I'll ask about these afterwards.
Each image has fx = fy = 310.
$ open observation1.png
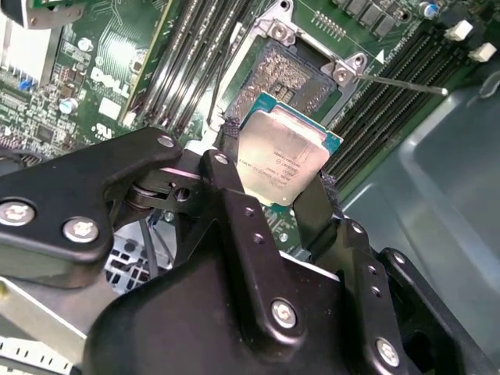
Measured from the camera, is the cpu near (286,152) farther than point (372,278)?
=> Yes
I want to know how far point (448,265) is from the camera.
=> About 148mm
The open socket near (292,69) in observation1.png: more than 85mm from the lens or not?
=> Yes
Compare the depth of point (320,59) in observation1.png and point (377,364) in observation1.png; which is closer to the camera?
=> Point (377,364) in observation1.png
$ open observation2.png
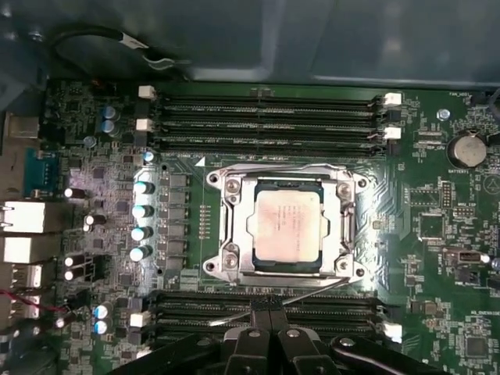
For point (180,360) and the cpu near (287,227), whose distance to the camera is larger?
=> The cpu near (287,227)
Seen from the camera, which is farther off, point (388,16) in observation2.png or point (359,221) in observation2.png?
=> Point (359,221) in observation2.png
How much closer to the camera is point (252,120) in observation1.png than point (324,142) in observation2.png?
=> 62mm
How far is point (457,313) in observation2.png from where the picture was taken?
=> About 193mm
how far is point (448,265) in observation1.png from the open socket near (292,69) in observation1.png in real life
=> About 138mm
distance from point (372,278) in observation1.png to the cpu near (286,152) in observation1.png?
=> About 70mm
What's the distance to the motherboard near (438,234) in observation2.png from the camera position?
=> About 195mm
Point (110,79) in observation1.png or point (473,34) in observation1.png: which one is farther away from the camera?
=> Point (110,79) in observation1.png
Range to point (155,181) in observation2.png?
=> About 198mm
